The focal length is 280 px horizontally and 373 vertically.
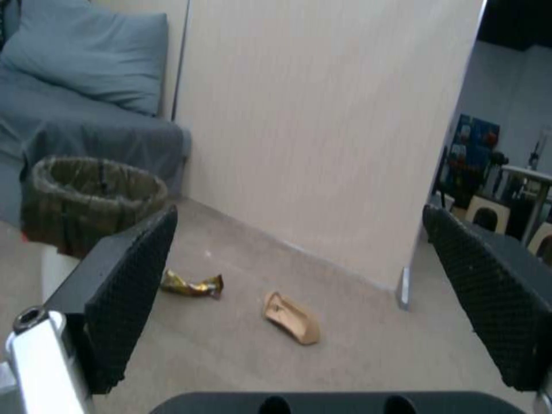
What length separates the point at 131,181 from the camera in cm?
74.7

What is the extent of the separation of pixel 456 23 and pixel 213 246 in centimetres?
126.9

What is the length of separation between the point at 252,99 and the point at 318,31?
0.408 m

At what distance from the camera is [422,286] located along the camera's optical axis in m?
1.621

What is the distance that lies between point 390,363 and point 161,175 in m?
1.147

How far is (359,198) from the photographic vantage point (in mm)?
1412

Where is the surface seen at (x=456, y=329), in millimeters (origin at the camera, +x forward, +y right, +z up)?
(1274, 822, -422)

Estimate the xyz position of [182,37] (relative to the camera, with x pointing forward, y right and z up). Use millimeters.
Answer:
(1505, -514, 691)

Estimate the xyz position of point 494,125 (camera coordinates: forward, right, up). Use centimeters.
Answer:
(483.7, 378.5, 106.7)

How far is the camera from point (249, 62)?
143.8 centimetres

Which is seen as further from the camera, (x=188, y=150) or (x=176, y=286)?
(x=188, y=150)

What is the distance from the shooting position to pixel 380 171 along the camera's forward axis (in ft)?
4.480

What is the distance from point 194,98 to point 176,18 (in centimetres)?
32.4

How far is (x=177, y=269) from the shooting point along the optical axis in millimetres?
977

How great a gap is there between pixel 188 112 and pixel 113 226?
111.8 cm

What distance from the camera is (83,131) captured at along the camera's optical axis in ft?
3.004

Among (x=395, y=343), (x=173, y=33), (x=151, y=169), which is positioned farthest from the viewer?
(x=173, y=33)

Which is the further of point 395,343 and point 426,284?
point 426,284

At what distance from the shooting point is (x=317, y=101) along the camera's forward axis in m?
1.387

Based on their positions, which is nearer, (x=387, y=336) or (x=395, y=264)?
(x=387, y=336)

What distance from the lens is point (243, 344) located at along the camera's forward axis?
77.6 cm

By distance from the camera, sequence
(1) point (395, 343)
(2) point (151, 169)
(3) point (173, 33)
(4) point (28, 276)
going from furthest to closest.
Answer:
(3) point (173, 33) > (2) point (151, 169) > (1) point (395, 343) > (4) point (28, 276)

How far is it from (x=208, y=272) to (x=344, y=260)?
0.764 m
